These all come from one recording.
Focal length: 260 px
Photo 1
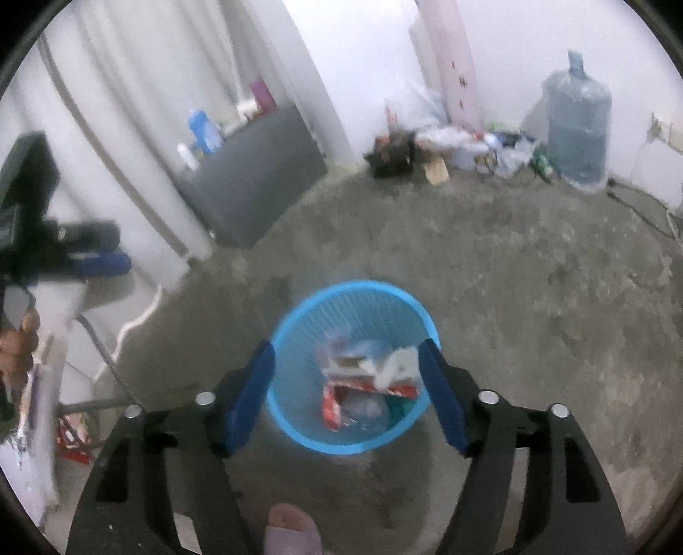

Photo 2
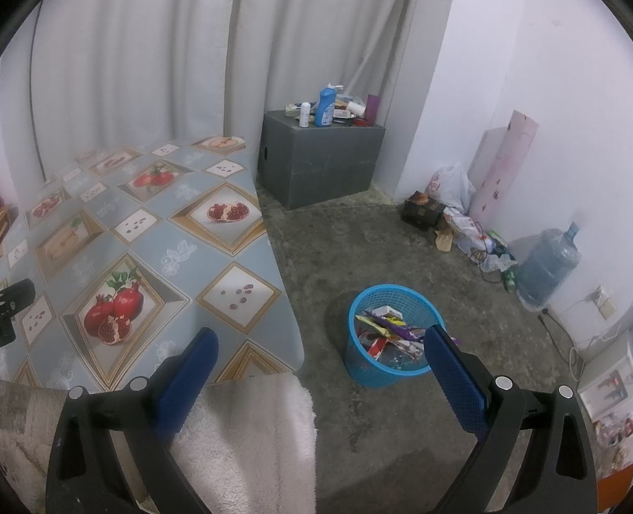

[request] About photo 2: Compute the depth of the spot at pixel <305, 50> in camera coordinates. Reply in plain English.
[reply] Roughly 0.964 m.
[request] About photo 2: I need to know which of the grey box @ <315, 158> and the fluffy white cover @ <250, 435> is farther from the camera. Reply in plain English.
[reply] The grey box sits farther back.
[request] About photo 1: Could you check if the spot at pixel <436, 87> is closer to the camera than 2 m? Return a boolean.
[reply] true
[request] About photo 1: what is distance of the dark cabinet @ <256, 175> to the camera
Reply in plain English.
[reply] The camera is 0.927 m from the dark cabinet @ <256, 175>.
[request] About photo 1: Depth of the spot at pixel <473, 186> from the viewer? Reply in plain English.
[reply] That's 0.792 m.
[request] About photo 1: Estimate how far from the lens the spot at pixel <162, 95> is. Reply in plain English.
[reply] The camera is 0.721 m from the spot at pixel <162, 95>.
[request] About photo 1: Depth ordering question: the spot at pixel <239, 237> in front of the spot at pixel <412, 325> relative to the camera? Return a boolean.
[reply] false
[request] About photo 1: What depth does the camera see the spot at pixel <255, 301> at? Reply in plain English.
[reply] 0.803 m.
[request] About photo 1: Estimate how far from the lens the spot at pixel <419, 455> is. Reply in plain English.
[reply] The spot at pixel <419, 455> sits about 0.393 m away.
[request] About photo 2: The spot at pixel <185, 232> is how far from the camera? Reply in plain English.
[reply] Around 0.326 m.
